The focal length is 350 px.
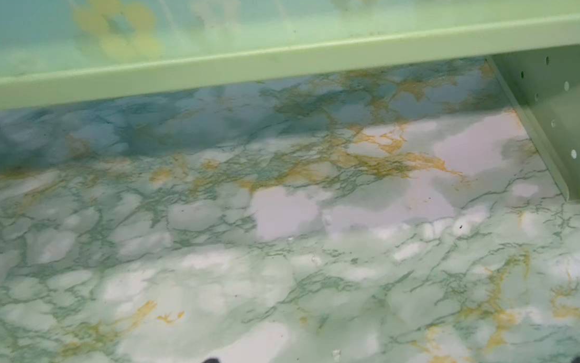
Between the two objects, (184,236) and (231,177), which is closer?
(184,236)

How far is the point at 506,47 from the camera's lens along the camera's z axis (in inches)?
4.33

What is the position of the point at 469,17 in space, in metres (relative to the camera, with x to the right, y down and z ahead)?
(0.063, -0.055, 0.112)

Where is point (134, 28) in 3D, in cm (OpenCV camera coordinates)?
(-5.5, -5.4, 15.4)

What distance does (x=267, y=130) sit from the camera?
30.0 cm

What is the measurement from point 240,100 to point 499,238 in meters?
0.243

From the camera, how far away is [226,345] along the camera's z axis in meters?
0.197

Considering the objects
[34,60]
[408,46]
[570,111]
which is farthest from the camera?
[570,111]

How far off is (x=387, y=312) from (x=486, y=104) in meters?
0.183

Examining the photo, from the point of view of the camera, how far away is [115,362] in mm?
210

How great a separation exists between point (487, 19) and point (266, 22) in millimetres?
81

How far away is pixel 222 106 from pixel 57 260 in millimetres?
151

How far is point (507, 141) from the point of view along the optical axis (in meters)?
0.228

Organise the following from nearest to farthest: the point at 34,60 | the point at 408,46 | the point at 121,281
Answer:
the point at 408,46
the point at 34,60
the point at 121,281

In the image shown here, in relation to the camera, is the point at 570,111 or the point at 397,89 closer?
the point at 570,111

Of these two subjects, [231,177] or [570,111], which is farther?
[231,177]

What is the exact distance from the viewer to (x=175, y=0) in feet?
0.543

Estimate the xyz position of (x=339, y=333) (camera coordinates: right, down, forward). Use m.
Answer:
(0.027, 0.073, 0.182)

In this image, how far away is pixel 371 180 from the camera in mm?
239

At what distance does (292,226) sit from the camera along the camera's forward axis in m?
0.233

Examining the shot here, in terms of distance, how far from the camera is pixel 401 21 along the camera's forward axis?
11.9 cm

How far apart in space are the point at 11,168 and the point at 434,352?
336 millimetres
